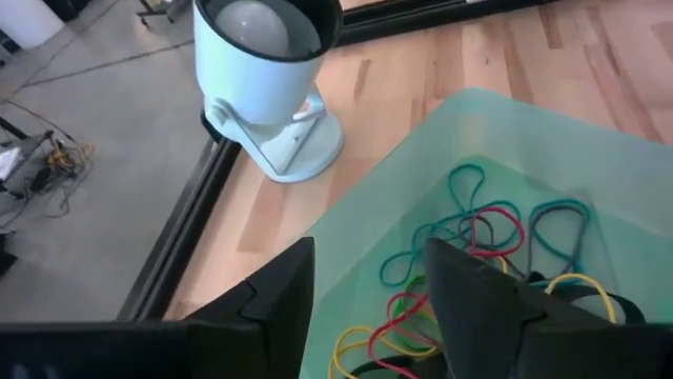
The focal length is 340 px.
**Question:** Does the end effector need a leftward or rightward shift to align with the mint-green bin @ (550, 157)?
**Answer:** right

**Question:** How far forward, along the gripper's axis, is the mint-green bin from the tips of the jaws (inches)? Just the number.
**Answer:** 6.0

